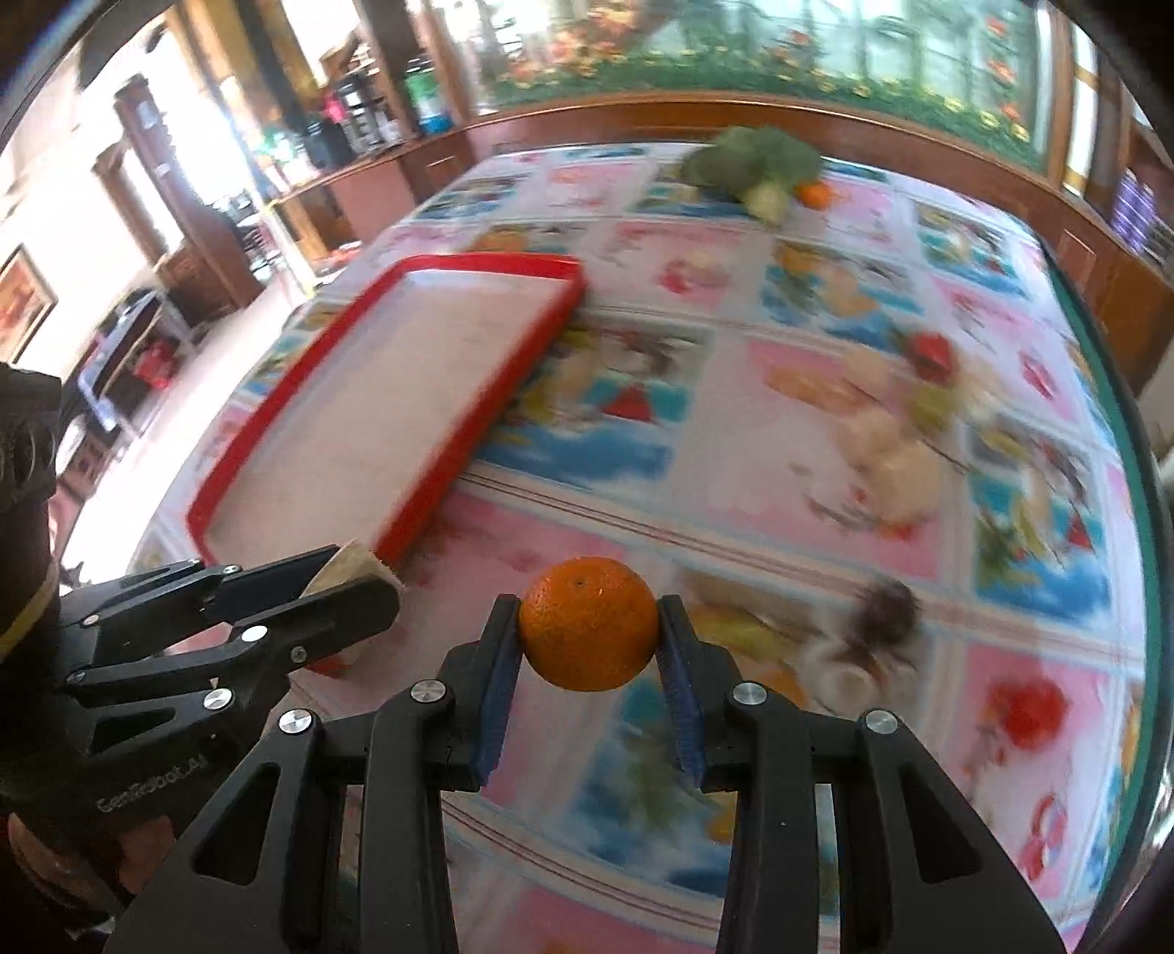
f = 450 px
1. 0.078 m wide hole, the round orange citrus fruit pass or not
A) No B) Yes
B) Yes
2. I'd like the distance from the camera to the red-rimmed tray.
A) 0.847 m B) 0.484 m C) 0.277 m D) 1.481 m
C) 0.277 m
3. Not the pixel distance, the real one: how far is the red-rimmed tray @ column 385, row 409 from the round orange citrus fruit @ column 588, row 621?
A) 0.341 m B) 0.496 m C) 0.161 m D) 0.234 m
D) 0.234 m
